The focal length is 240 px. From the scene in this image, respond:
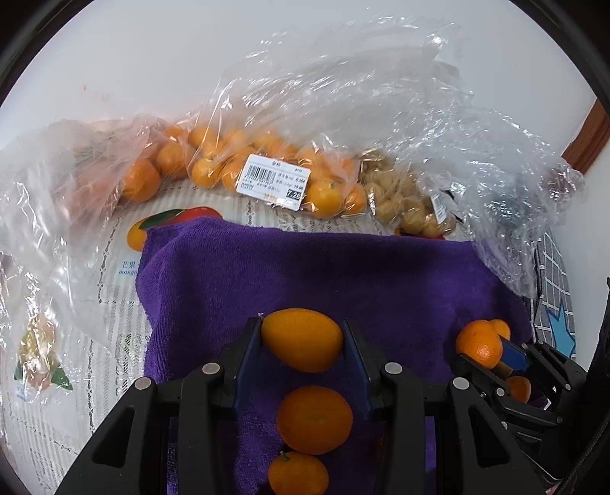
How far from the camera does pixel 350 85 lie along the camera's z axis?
0.179 m

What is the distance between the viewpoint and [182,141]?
185 mm

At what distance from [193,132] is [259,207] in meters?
0.103

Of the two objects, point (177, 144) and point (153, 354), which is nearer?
point (153, 354)

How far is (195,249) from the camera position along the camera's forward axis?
12.8 centimetres

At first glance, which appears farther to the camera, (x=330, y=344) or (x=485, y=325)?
(x=485, y=325)

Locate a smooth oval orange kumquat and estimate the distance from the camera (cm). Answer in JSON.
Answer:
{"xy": [302, 340], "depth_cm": 10.1}

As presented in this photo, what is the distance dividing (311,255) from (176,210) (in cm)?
12.6

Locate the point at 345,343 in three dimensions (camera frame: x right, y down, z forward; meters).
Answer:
(0.020, 0.036, 0.101)

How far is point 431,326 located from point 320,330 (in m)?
0.122

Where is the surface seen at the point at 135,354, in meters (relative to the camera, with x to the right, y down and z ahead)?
(-0.108, 0.059, 0.116)

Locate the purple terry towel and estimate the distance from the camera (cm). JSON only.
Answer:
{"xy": [305, 274], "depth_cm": 15.8}

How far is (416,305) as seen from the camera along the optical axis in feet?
0.581

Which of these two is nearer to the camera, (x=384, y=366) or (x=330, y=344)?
(x=384, y=366)

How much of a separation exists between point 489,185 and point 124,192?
36.3cm

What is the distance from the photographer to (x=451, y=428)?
4.7 cm

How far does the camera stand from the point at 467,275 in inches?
7.74

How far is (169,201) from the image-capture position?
18.7cm

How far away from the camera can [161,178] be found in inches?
7.33
